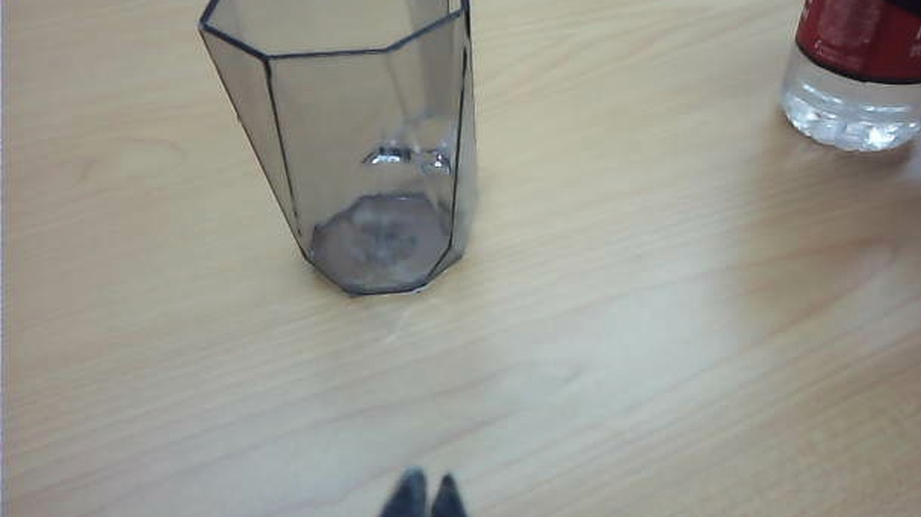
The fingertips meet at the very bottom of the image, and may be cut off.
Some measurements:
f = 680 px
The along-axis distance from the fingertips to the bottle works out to 212 mm.
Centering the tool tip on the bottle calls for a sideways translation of 157 mm right.
